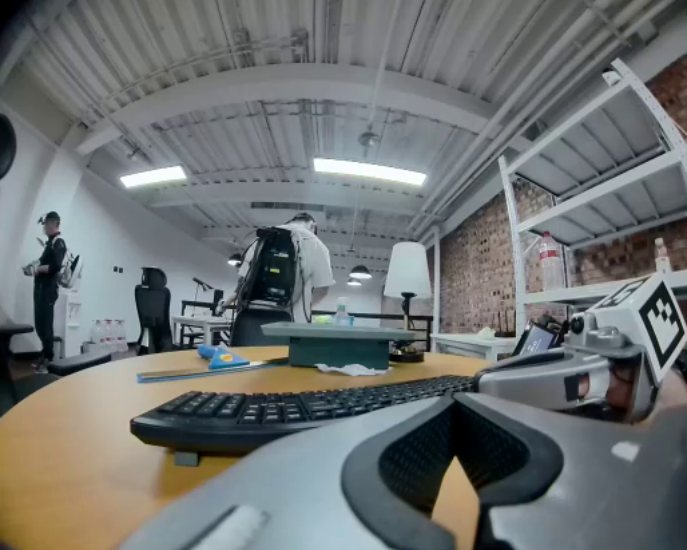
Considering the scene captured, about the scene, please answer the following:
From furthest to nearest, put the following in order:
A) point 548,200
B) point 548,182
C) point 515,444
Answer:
point 548,200 → point 548,182 → point 515,444

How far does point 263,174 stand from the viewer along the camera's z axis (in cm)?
305.4

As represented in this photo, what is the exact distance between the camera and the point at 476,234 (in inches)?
97.59

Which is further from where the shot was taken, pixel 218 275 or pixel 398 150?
pixel 218 275

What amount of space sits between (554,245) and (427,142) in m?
2.182

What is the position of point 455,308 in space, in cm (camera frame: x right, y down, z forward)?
(175.1, 50.7, 283.2)

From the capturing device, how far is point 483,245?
2.317 m

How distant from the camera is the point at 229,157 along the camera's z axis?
2.623 metres

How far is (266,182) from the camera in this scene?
3181mm

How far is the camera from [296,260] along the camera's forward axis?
1.146 m

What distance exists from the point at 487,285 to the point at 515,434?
9.048 ft

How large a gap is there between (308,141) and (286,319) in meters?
2.354

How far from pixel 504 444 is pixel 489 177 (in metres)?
3.177

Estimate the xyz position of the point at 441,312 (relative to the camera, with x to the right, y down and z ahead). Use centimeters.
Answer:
(172.1, 64.3, 322.3)

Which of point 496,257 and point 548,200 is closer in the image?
point 548,200

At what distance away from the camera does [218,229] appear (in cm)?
465.9

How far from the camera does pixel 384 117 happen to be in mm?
1906

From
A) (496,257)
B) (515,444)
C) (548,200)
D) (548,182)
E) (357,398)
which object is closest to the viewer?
(515,444)

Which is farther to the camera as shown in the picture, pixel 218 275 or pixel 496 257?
pixel 218 275

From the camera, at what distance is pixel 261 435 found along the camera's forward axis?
13.0 cm

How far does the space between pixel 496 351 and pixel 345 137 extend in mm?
2694

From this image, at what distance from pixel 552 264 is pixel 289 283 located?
1308 mm

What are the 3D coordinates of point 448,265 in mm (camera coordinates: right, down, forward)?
(1802, -194, 3197)
